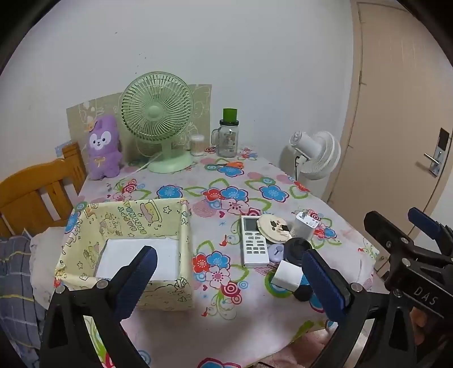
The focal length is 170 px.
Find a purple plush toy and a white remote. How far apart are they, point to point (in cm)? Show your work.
Purple plush toy: at (103, 147), depth ≈ 45.8 cm
White remote: at (253, 241), depth ≈ 31.1 cm
Gap across the image ≈ 52.7 cm
Depth gap = 45.8 − 31.1 = 14.7 cm
Total distance = √(gap across the image² + depth gap²) = √(52.7² + 14.7²) = 54.7 cm
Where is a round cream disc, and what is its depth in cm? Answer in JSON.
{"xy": [275, 228], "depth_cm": 33.9}
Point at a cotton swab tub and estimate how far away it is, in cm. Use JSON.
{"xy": [197, 145], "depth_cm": 64.7}
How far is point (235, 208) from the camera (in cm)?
41.3
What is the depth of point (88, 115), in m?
0.434
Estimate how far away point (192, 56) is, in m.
0.490
